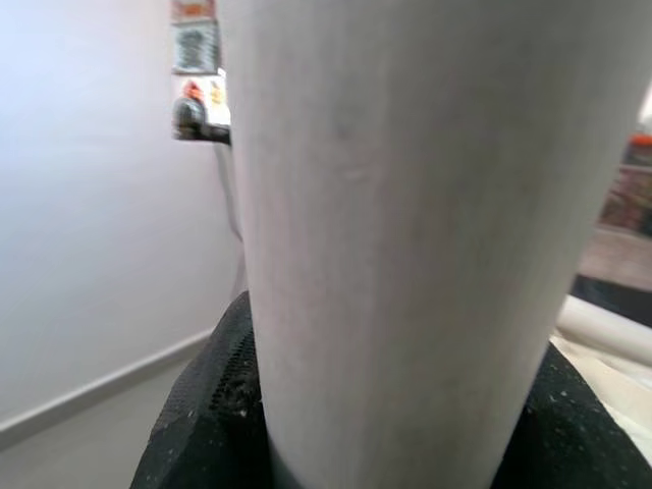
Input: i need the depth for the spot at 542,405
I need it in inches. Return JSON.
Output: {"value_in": 2.5}
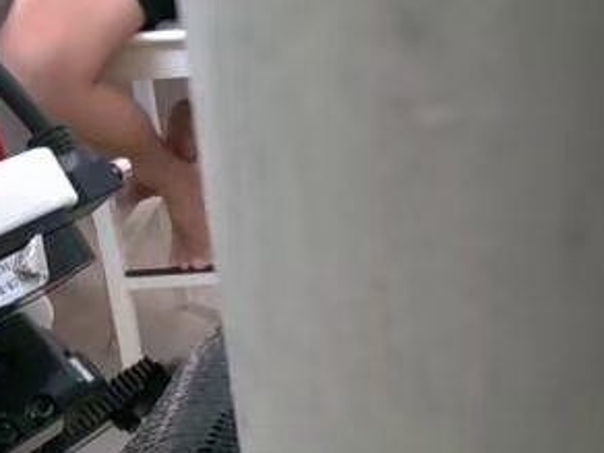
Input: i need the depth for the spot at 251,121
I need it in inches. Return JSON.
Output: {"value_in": 2.2}
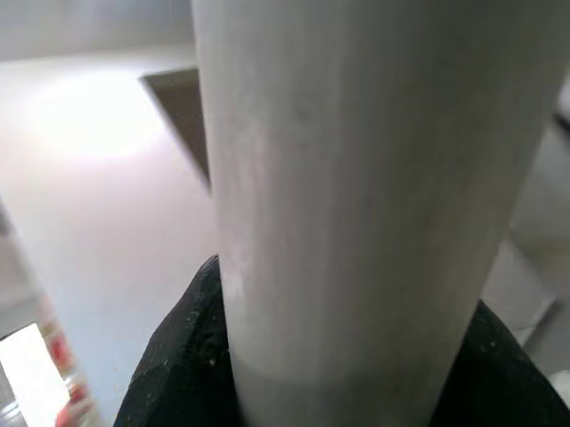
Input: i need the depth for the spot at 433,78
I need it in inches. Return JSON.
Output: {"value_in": 1.8}
